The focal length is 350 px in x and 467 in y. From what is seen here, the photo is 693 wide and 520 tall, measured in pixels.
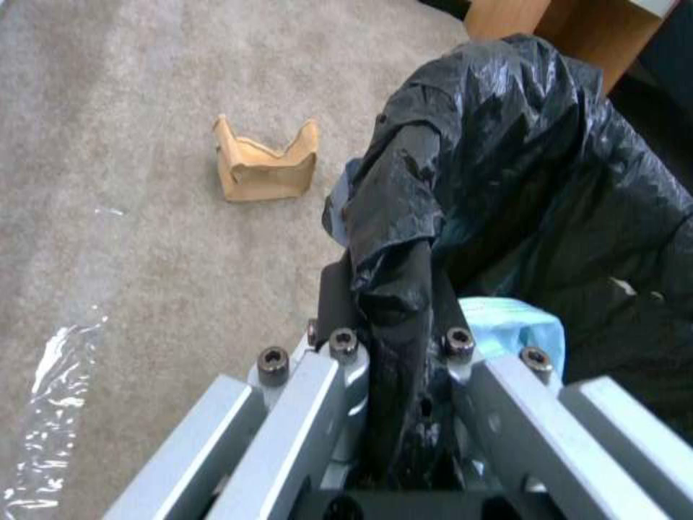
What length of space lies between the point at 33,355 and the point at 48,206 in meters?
0.153

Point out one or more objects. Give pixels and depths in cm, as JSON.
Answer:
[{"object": "black bag", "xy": [520, 158], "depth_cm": 16.1}]

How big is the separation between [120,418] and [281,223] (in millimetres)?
284

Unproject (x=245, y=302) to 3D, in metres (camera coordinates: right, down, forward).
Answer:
(-0.135, 0.044, 0.468)

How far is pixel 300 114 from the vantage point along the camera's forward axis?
0.690 meters

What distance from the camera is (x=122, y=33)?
0.621m

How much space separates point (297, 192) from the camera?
22.68 inches

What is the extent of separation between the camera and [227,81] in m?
0.660

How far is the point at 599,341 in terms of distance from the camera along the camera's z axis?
208 millimetres

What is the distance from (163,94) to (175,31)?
15.0 centimetres

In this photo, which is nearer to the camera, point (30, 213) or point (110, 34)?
point (30, 213)

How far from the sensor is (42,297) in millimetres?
388

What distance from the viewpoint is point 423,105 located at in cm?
12.5

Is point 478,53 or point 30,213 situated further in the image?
point 30,213

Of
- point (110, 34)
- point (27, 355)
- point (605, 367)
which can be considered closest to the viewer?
point (605, 367)

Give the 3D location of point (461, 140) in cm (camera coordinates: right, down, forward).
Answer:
(4.4, -3.4, 13.4)

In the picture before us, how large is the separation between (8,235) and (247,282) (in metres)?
0.272

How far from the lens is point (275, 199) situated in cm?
56.9
